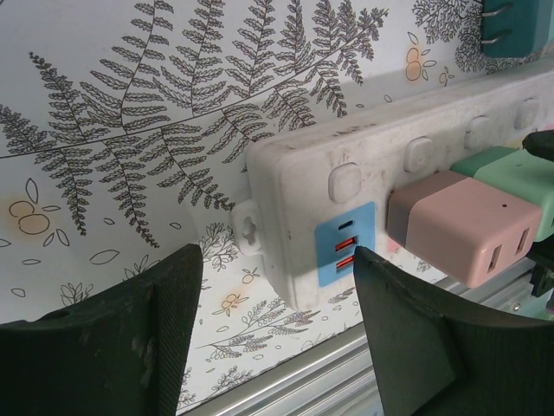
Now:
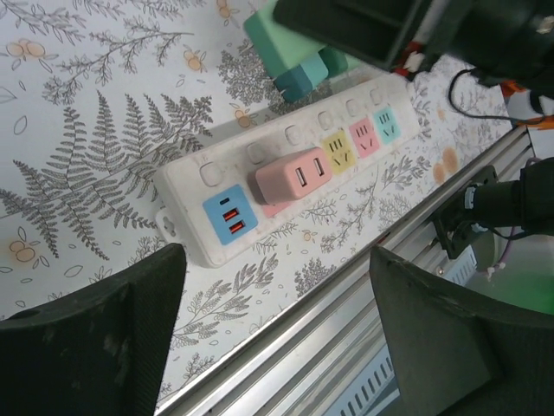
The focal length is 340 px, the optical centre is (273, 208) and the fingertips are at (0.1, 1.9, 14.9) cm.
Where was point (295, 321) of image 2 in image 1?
[345, 343]
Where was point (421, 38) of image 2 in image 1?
out of view
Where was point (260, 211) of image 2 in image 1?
[384, 243]
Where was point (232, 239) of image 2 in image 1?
[334, 279]
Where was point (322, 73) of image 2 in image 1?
out of view
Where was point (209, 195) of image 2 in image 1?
[328, 216]
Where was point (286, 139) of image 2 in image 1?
[464, 137]
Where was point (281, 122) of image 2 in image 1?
[471, 108]
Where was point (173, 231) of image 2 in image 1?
[253, 236]
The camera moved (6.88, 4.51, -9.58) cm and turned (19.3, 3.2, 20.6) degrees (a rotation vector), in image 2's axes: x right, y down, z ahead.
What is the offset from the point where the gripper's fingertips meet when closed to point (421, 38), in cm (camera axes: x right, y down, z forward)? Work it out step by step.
Same point in image 1: out of view, so can't triangulate
Depth ≈ 19.0 cm
Right of the camera = (x - centre x) × depth / focal length = (421 - 273) × 19.0 / 340 = 8.3 cm
Down from the camera = (y - centre y) × depth / focal length = (38 - 208) × 19.0 / 340 = -9.5 cm
Offset = (right, down, depth) - fingertips = (8.3, -9.5, 19.0) - (0.1, 1.9, 14.9) = (8.2, -11.4, 4.1) cm
Between the fingers? no
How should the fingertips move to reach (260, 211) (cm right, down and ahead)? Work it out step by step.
Same point in image 1: (384, 243)
Lens distortion: small
With the camera's turn undone = (384, 243) rotated by (-19.3, -3.2, -20.6) degrees = (398, 321)
Parallax in x = 398 - 260 = 138 px
Pixels from centre = 398 - 273 = 125 px
Depth = (focal length × move right - pixels from centre × move ahead) / parallax = (340 × 6.88 - 125 × (-9.58)) / 138 = (2339.2 - (-1197.5)) / 138 = 3536.7 / 138 = 25.6 cm
Right of the camera = (x - centre x) × depth / focal length = (260 - 273) × 25.6 / 340 = -1.0 cm
Down from the camera = (y - centre y) × depth / focal length = (211 - 208) × 25.6 / 340 = 0.2 cm
Offset = (right, down, depth) - fingertips = (-1.0, 0.2, 25.6) - (0.1, 1.9, 14.9) = (-1.1, -1.7, 10.7) cm
Between the fingers? no
